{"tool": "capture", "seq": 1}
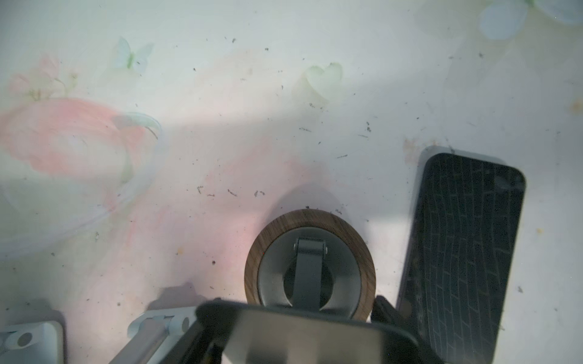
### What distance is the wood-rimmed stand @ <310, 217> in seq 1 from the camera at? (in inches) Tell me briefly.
About 5.6 inches from the camera.

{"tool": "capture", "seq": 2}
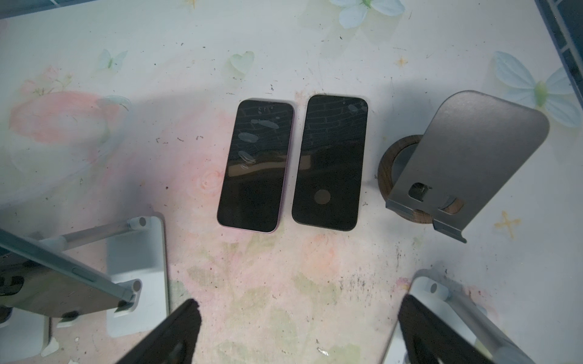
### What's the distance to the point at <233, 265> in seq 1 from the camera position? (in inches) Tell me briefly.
Depth: 7.1 inches.

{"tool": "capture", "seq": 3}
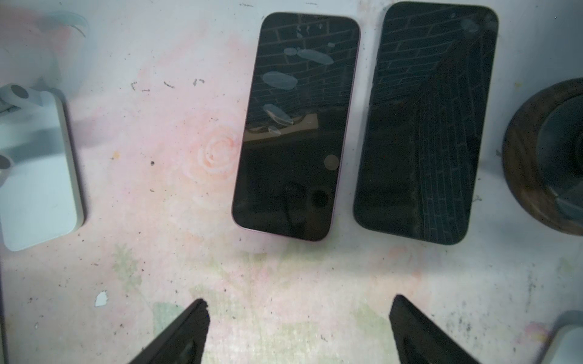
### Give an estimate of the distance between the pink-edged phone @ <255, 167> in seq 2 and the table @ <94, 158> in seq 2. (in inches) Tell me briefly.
Just about 8.6 inches.

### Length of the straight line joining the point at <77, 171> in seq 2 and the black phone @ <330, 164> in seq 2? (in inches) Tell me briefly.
Approximately 12.7 inches.

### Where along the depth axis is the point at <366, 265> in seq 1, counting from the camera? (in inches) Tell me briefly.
Looks like 5.6 inches.

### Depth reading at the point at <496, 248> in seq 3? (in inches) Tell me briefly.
I'd estimate 5.3 inches.

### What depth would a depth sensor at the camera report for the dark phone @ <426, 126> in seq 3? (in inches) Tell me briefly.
Looks like 5.4 inches.

